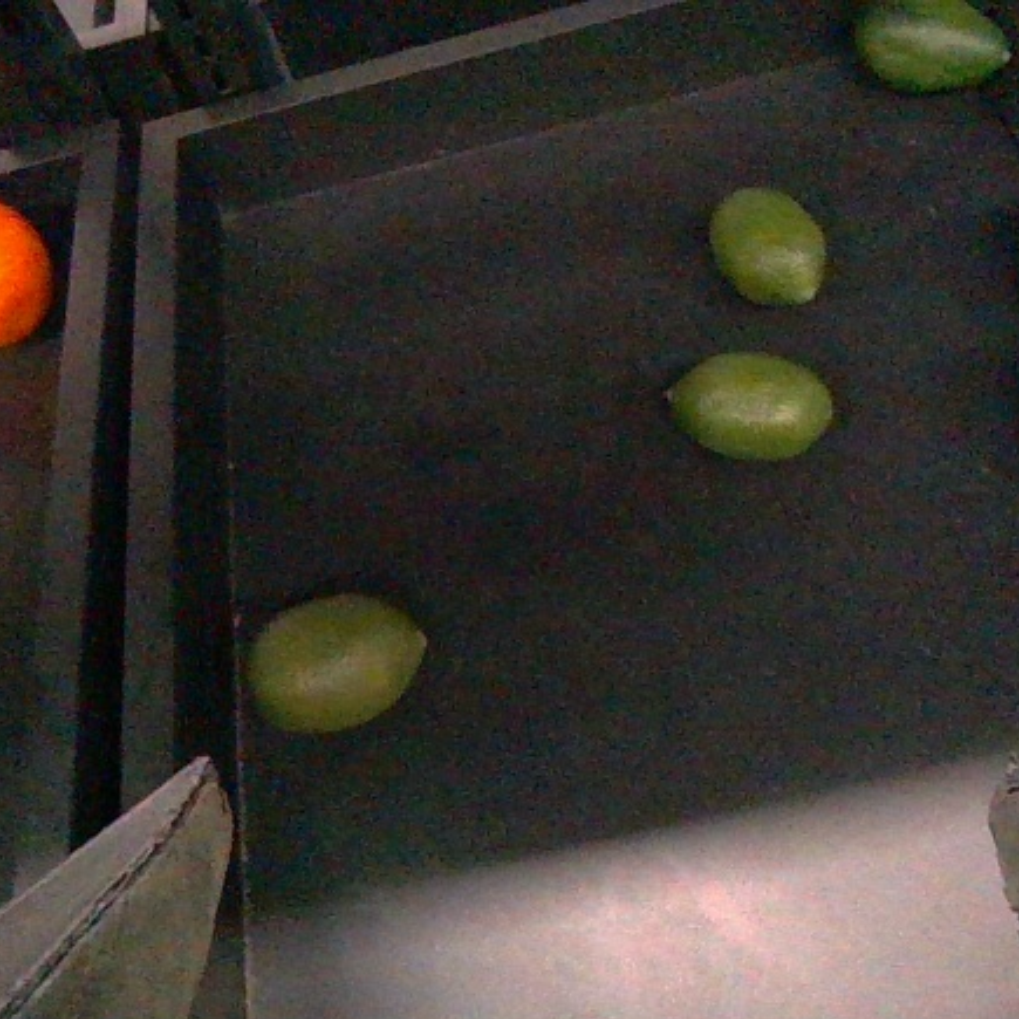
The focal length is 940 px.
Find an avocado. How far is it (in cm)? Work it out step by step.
Location: (336, 664)
Edge pixels: (248, 679), (426, 647)
Apparent span = √((426 − 248)² + (679 − 647)²) = 181 px
Actual span ≈ 8.5 cm
Depth = focal length × actual span ÷ apparent span = 940 × 8.5 ÷ 181 = 44.1 cm
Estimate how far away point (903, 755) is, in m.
0.420
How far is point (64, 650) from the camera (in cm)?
42.4
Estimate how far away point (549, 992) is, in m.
0.398
